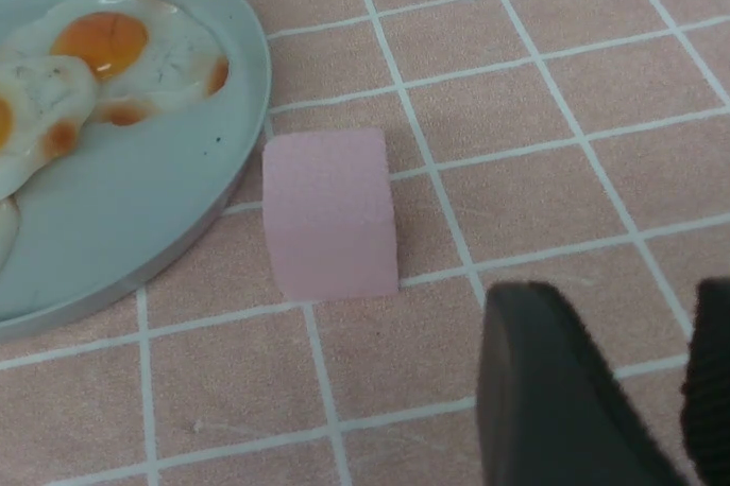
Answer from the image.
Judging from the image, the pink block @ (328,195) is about 4.8 centimetres long.
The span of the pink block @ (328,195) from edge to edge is 3.4 centimetres.
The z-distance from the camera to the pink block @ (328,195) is 25.3 centimetres.
